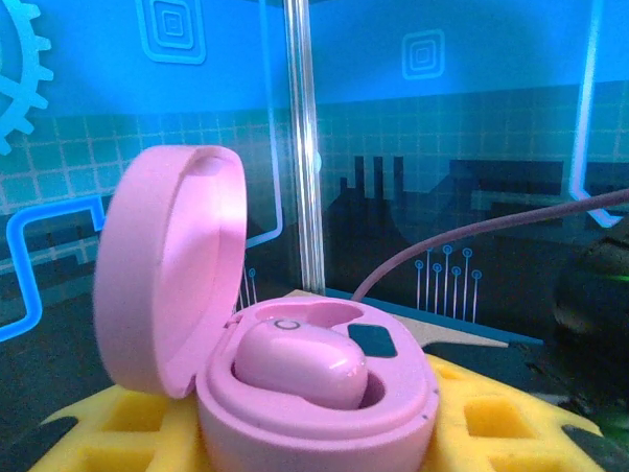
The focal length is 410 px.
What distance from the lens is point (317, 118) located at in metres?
0.852

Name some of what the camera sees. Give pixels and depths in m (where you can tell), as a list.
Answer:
- open charging case (322,429): 0.049 m
- lid (170,262)

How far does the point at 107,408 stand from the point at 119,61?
619 millimetres

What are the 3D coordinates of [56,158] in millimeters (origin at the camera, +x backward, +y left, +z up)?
(-515, 332, 100)

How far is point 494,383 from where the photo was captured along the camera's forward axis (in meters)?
0.071

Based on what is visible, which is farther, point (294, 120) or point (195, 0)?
point (294, 120)

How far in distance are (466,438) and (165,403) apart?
4.7cm

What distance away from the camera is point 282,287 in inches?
35.46

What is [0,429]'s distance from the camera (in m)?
0.498

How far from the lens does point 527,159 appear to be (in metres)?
0.634

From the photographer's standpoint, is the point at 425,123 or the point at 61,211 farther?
the point at 425,123

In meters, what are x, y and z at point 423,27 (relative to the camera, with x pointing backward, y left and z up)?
(-0.675, -0.183, 0.350)

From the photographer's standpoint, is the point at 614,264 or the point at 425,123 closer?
the point at 614,264

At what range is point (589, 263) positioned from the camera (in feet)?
0.624

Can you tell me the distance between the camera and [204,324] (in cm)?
8.0

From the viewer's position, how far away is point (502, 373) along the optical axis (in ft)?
0.540

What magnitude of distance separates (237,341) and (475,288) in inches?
28.98

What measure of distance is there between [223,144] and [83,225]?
10.80 inches
